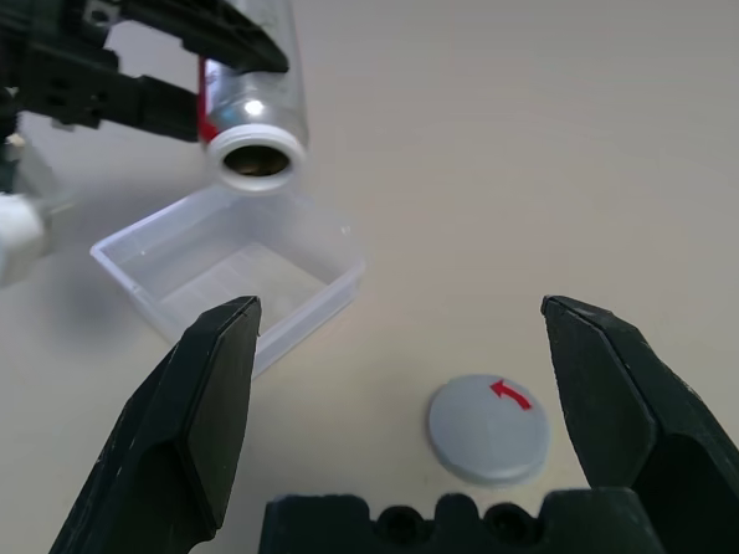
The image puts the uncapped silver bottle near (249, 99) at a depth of twenty-two centimetres.
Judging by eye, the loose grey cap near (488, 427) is twenty centimetres from the camera.
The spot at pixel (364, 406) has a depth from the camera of twenty-one centimetres.
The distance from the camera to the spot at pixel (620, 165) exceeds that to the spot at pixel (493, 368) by eleven centimetres.
